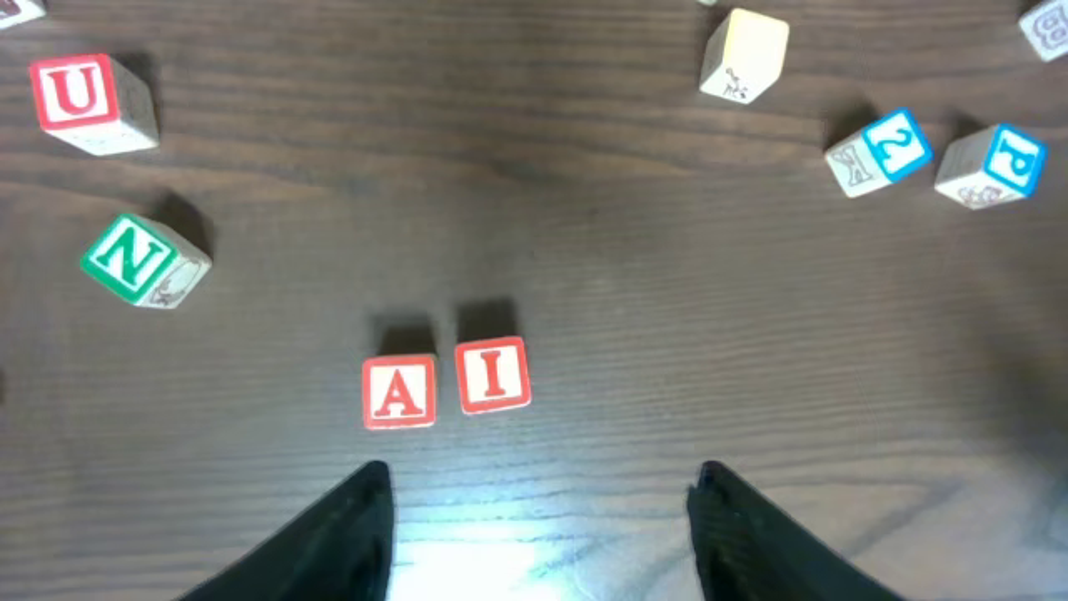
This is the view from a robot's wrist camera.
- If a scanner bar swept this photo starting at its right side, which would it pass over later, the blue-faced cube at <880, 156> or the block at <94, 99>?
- The block
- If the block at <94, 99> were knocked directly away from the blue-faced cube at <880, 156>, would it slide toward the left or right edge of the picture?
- Left
